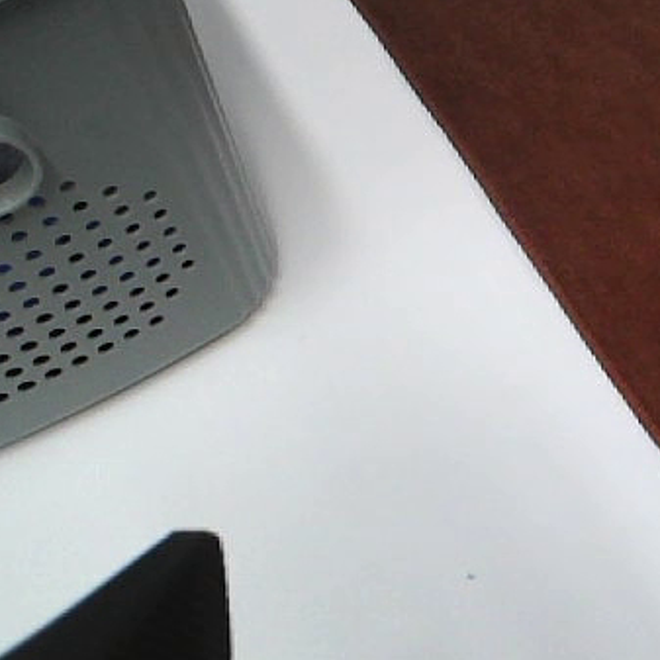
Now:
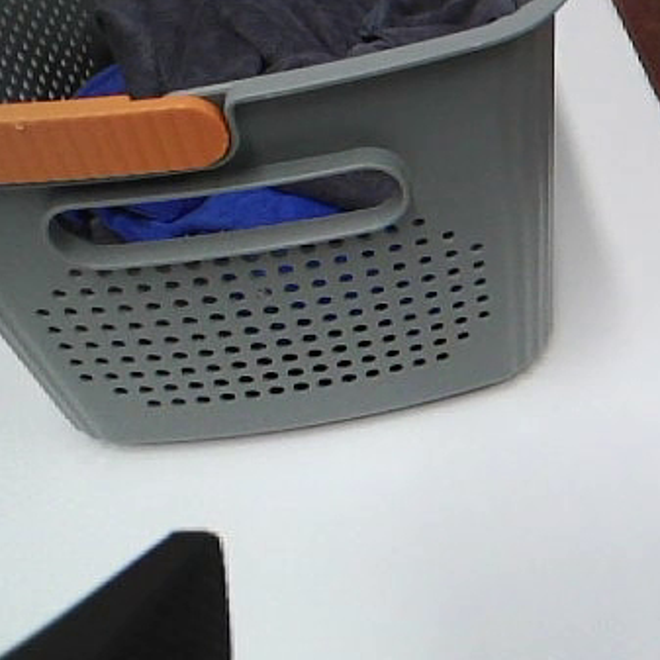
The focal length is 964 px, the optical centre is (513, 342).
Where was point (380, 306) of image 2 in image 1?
[59, 288]
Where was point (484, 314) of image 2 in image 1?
[188, 263]
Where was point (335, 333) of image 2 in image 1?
[16, 331]
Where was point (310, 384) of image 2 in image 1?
[9, 393]
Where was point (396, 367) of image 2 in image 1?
[106, 346]
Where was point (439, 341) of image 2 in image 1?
[146, 306]
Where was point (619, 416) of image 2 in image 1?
[370, 328]
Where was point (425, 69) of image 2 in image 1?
[1, 10]
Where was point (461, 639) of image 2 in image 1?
[260, 608]
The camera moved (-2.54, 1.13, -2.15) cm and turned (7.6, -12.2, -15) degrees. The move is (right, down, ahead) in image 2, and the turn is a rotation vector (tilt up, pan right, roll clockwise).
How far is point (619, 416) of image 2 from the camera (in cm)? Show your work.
In image 1: (370, 328)
Lens distortion: small
Without the rotation = (370, 328) rotated by (-7.6, 12.2, 15) degrees = (566, 445)
Shift in x = 566 − 619 = -53 px
Pixels from centre = 566 − 513 = 53 px
Depth = (focal length × move right − pixels from centre × move ahead) / shift = (964 × (-2.54) − 53 × (-2.15)) / (-53) = (-2448.56 − (-113.95)) / (-53) = -2334.61 / (-53) = 44.0 cm
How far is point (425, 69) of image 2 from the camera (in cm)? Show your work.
In image 1: (1, 10)
Lens distortion: too large to triangulate
Estimated depth ≈ 30.4 cm
